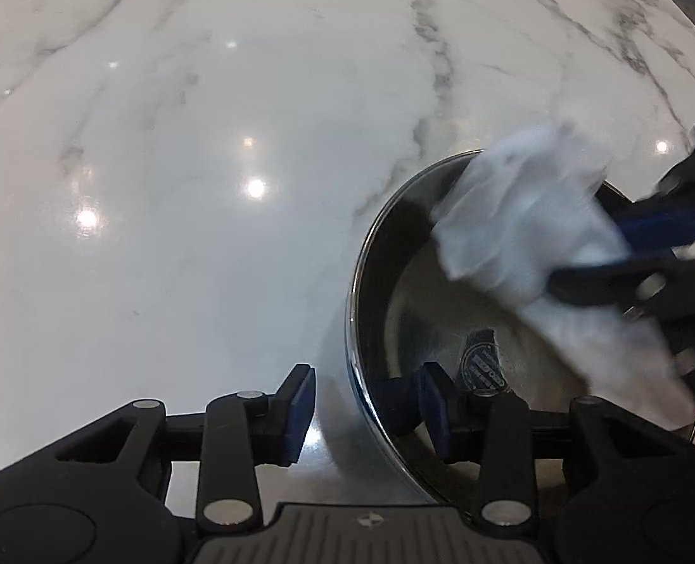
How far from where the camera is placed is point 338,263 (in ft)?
0.670

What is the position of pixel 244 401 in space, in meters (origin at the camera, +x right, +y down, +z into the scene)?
(-0.024, 0.028, 0.108)

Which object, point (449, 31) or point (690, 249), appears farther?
point (449, 31)

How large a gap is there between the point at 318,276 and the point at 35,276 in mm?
131

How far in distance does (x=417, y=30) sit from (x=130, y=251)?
0.226 meters

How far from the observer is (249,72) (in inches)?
9.58

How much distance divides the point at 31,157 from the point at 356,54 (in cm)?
19.6

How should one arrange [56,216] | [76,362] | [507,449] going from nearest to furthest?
1. [507,449]
2. [76,362]
3. [56,216]

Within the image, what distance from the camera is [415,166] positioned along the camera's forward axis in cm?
23.1

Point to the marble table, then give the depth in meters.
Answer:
(231, 94), 0.235 meters

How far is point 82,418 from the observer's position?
0.533 ft

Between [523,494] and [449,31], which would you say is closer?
[523,494]

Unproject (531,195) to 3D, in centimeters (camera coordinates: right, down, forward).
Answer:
(5.6, -2.6, 13.5)

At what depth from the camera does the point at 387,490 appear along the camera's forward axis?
0.169 meters

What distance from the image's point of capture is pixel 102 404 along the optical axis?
166mm

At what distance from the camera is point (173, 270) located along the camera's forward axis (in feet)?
0.632

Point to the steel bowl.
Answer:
[377,246]

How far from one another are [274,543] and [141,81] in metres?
0.254

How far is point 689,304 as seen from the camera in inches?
3.77
